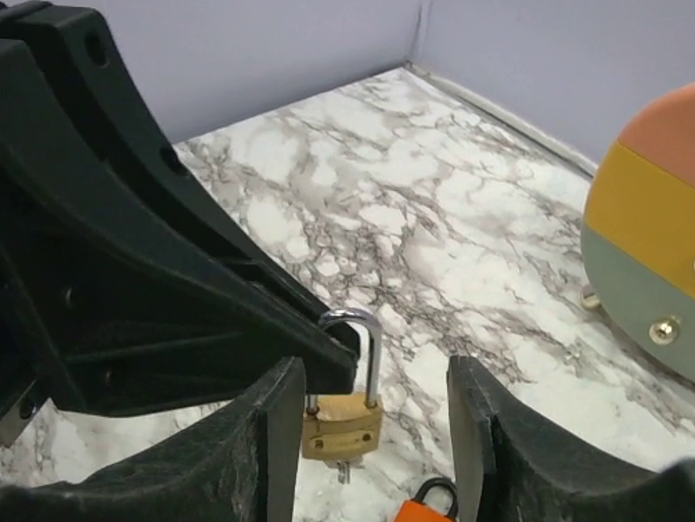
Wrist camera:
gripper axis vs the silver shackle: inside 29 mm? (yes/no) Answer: Yes.
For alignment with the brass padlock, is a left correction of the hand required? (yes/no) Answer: Yes.
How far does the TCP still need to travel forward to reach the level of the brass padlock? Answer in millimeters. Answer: The brass padlock is 8 mm ahead.
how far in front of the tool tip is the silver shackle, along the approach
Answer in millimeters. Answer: 20 mm in the pointing direction.
